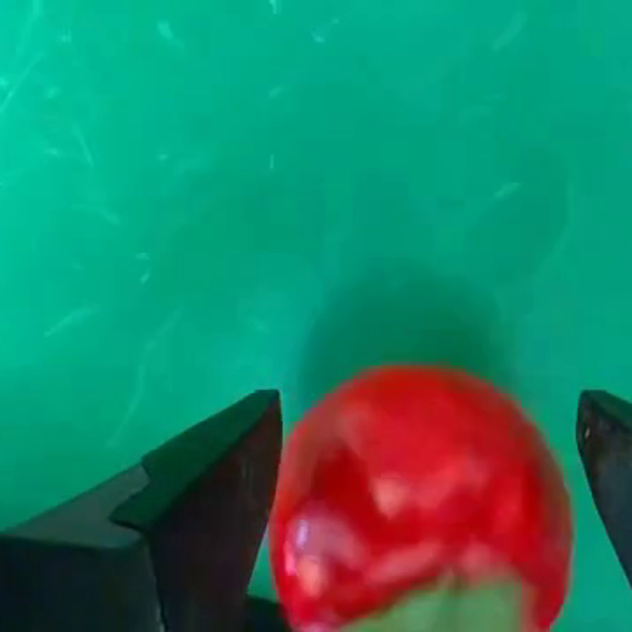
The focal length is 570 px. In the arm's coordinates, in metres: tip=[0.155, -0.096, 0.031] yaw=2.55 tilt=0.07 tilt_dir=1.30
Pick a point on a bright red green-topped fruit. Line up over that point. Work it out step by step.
Bright red green-topped fruit: at (416, 501)
Where the gripper would land: (427, 364)
Gap right in the picture ≈ -0.005 m
Gap up in the picture ≈ -0.016 m
Picture right, in the arm's axes = (cos(yaw), sin(yaw)) = (cos(2.55), sin(2.55)) = (-0.830, 0.558)
Picture up, in the arm's axes = (-sin(yaw), cos(yaw)) = (-0.558, -0.830)
Move = gap right × picture right + gap up × picture up = -0.005 × (-0.830, 0.558) + (-0.016) × (-0.558, -0.830) = (0.013, 0.010) m
New position = tip + move = (0.155, -0.096) + (0.013, 0.010) = (0.168, -0.086) m
Length of the move = √(0.013² + 0.010²) = 0.016 m
Lined up before the move (within 0.02 m)? 0.016 < 0.02, so yes
